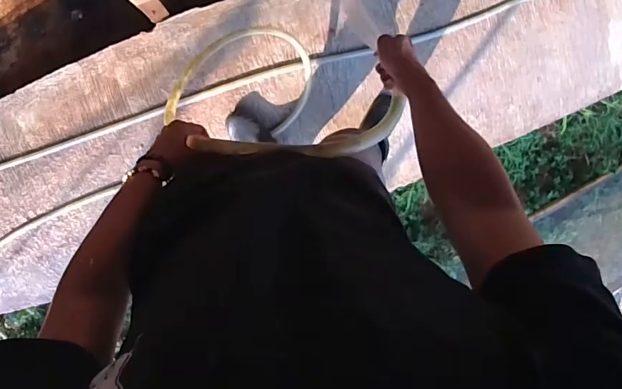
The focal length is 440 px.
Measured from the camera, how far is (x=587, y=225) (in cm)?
195.9

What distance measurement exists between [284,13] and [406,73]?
2.700ft

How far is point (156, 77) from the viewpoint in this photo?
4.121ft

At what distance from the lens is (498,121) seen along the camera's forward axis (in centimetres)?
148.6

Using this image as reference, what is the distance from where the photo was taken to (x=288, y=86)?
4.259 ft

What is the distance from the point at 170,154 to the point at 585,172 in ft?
7.674

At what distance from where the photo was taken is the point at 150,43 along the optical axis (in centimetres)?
120.9

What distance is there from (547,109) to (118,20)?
1767 millimetres

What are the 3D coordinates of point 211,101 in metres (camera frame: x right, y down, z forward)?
(-0.303, -0.283, 1.300)

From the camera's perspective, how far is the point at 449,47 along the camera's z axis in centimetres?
137.1

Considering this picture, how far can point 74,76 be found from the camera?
1202 millimetres

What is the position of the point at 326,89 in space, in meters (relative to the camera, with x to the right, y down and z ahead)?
(0.051, -0.324, 1.343)

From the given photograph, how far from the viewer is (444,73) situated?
1.418 m

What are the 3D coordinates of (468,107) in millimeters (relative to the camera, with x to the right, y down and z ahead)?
(567, -298, 1482)

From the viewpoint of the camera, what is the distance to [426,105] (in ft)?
1.628
